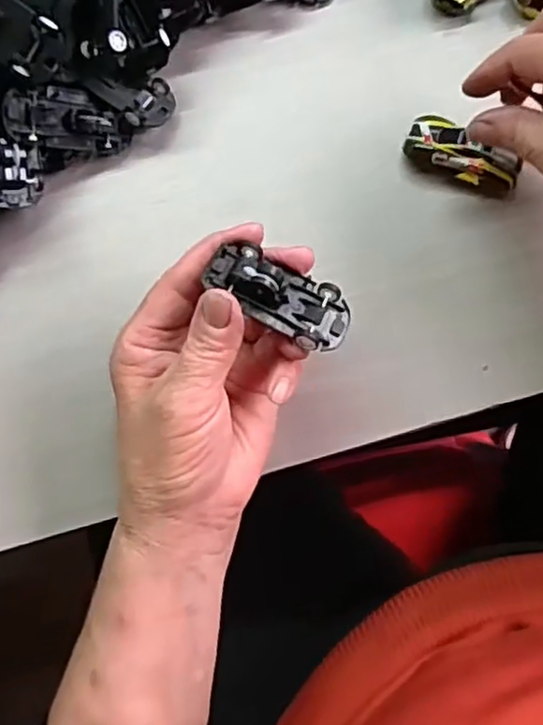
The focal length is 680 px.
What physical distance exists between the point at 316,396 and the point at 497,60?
0.609 ft

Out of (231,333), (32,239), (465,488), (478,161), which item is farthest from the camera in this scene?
(465,488)

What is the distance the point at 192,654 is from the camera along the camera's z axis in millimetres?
319

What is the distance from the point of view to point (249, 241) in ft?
0.96

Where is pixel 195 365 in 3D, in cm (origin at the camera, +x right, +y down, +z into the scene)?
(-3.1, 0.1, 28.3)

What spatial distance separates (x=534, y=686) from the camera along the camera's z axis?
282mm

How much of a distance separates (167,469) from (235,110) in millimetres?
202

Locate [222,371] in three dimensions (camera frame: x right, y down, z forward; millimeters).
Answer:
(-20, 3, 285)

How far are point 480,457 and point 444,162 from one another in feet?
1.11

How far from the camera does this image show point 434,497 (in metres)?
0.61

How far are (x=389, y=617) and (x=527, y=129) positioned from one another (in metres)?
0.27

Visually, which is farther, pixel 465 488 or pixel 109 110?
pixel 465 488

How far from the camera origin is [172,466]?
28.5 cm

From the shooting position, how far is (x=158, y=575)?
0.31 meters

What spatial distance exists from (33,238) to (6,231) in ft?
0.05

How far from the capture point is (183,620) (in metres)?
0.31

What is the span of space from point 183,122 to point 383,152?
11.2 centimetres

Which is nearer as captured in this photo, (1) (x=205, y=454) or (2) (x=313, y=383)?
(1) (x=205, y=454)

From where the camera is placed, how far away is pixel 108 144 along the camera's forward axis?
1.202 feet

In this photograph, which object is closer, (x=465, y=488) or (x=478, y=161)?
(x=478, y=161)

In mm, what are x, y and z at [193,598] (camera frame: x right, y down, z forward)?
(-33, 101, 315)

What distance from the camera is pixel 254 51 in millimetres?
373

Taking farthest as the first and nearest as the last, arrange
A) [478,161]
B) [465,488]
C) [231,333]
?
[465,488] → [478,161] → [231,333]
